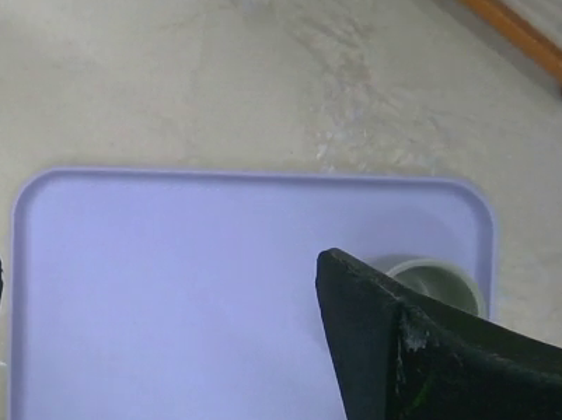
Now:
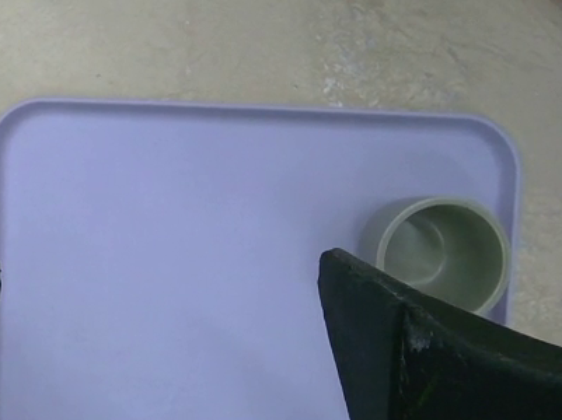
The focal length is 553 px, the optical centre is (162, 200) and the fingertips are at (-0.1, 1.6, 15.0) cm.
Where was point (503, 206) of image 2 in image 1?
[481, 261]
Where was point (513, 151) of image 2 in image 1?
[490, 211]
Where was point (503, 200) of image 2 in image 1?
[481, 256]
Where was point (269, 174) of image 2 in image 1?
[270, 232]
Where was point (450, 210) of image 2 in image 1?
[431, 271]
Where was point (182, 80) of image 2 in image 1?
[188, 147]
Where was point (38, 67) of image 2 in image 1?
[58, 138]
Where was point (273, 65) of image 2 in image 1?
[271, 133]
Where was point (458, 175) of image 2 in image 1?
[441, 233]
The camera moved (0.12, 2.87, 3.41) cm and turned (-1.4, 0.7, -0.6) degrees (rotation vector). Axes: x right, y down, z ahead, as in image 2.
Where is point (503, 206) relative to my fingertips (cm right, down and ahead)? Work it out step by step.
Match in image 1: (481, 261)
Lens distortion: small
With the camera's turn undone = (481, 261) rotated by (1.4, -0.7, 0.6) degrees = (471, 250)
Parallax in y = 250 - 206 = 44 px
Pixels from centre = 250 - 200 = 50 px
Depth = (focal length * move down - pixels from centre * move ahead) / parallax = (553 * 2.87 - 50 * 3.41) / 44 = (1587.11 - 170.5) / 44 = 1416.61 / 44 = 32.2 cm
Right of the camera: about 20.1 cm
Down from the camera: about 0.4 cm
From the fingertips = (right, down, depth) - fingertips = (20.1, 0.4, 32.2) - (-0.1, 1.6, 15.0) = (20.2, -1.2, 17.2) cm
Between the fingers? no
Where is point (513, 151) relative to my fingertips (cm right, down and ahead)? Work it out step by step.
Match in image 1: (490, 211)
Lens distortion: small
With the camera's turn undone = (490, 211) rotated by (1.4, -0.7, 0.6) degrees = (481, 201)
Parallax in y = 201 - 151 = 50 px
Pixels from centre = 201 - 200 = 1 px
Depth = (focal length * move down - pixels from centre * move ahead) / parallax = (553 * 2.87 - 1 * 3.41) / 50 = (1587.11 - 3.41) / 50 = 1583.7 / 50 = 31.7 cm
Right of the camera: about 20.4 cm
Down from the camera: about -2.8 cm
From the fingertips = (right, down, depth) - fingertips = (20.4, -2.8, 31.7) - (-0.1, 1.6, 15.0) = (20.5, -4.4, 16.7) cm
Between the fingers? no
